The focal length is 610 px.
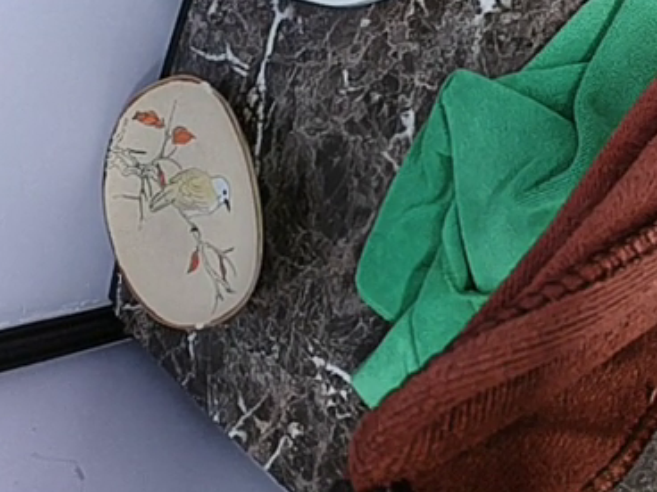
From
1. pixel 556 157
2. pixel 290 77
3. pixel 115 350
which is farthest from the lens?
pixel 115 350

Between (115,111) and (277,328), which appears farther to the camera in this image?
(115,111)

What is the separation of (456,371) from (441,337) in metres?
0.23

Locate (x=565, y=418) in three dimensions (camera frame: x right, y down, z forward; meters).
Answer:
(0.047, 0.036, 0.115)

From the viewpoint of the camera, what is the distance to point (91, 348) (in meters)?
0.61

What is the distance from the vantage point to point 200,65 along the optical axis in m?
0.46

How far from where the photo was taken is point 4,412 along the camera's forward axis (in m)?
0.49

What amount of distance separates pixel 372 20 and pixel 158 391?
42.2 cm

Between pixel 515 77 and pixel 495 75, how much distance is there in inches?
0.89

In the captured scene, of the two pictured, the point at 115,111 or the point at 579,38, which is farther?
the point at 115,111

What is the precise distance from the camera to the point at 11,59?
0.41 metres

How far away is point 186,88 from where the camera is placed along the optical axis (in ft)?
1.46

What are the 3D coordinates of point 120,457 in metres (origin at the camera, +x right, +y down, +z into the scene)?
(-0.186, 0.192, 0.509)

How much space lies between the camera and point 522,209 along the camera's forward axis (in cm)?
27.4

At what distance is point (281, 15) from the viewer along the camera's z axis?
0.40 m

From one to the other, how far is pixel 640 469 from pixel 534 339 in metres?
0.26

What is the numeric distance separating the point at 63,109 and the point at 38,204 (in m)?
0.09

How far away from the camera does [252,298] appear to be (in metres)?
0.46

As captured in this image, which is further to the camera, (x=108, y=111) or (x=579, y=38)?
(x=108, y=111)

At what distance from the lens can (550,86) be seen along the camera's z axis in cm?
28.4

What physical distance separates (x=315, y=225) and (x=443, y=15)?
0.533ft

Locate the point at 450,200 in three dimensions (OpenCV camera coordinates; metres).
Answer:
(0.067, -0.025, 0.332)

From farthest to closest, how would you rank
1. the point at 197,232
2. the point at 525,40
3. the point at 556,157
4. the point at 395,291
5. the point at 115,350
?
the point at 115,350 > the point at 197,232 > the point at 395,291 > the point at 525,40 > the point at 556,157
